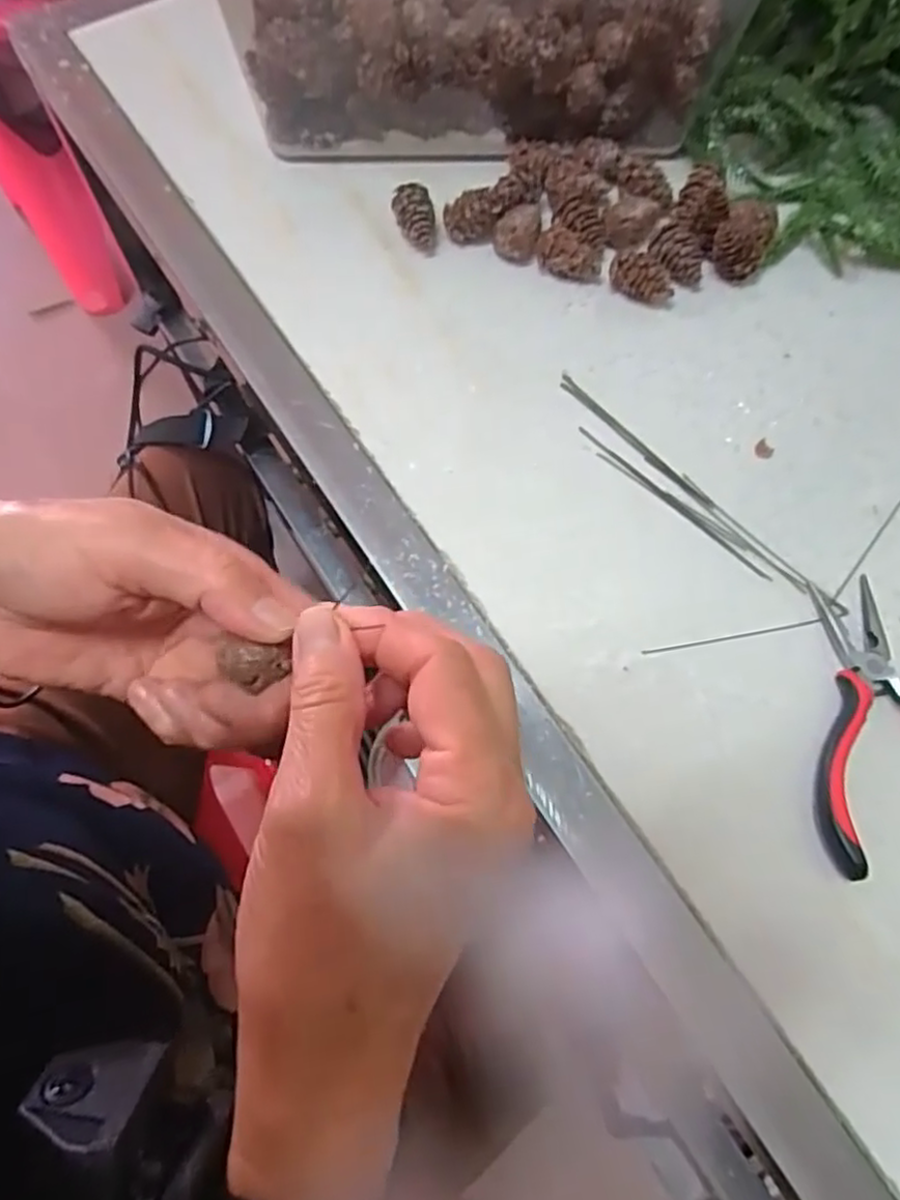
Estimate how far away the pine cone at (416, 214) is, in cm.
39.8
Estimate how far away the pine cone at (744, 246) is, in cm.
39.2
